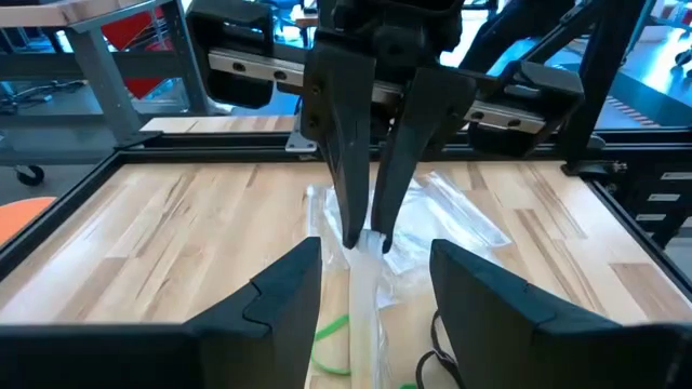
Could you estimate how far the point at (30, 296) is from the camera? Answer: 37.0 centimeters
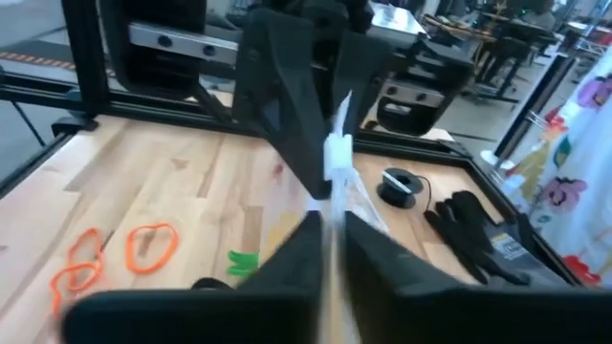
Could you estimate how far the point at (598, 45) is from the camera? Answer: 124.0 centimeters
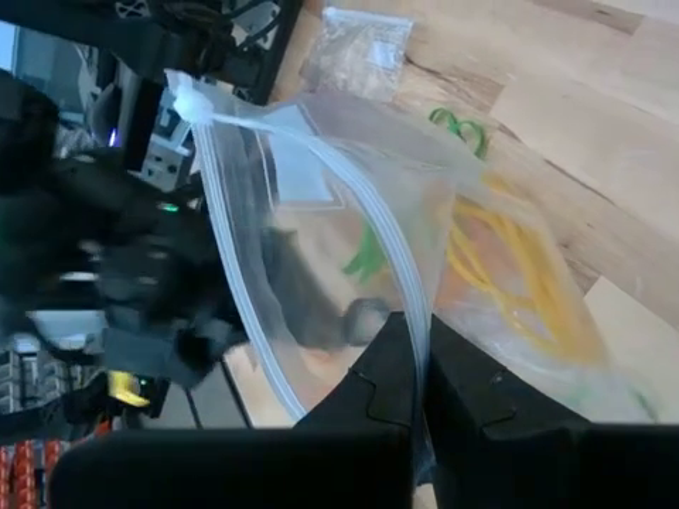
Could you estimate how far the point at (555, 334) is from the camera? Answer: 27.2 centimeters
